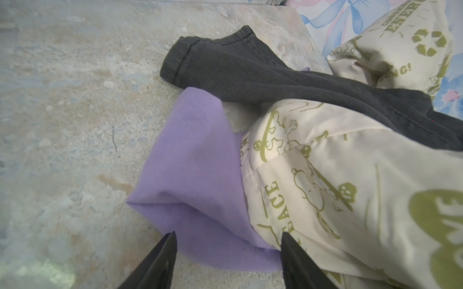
Input: Judging by the picture, is the gripper right of the lilac cloth seen at (187, 195) or left of it?
Output: right
Input: Straight-line check: does the dark charcoal garment seen at (232, 66) lie more than 30 cm from the fingertips?
Output: no
Input: If the robot picked up the lilac cloth seen at (187, 195) and set it down at the dark charcoal garment seen at (232, 66), would the object move farther from the camera or closer to the camera?
Output: farther
